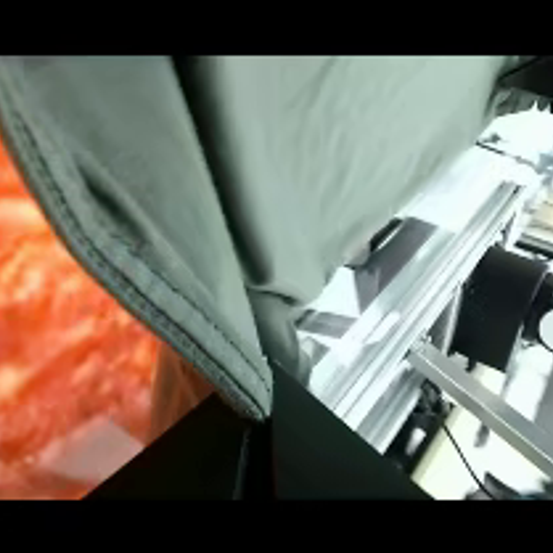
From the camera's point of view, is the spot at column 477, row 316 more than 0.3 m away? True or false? True.
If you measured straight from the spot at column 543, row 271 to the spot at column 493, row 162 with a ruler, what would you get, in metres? Roughly 0.134 m in a straight line.
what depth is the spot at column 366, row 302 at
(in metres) I'd say 0.524 m.
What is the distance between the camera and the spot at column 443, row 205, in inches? About 24.9 in from the camera.
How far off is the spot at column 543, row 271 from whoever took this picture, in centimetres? Around 72.0 cm.
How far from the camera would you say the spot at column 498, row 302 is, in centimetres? About 72.4 cm.
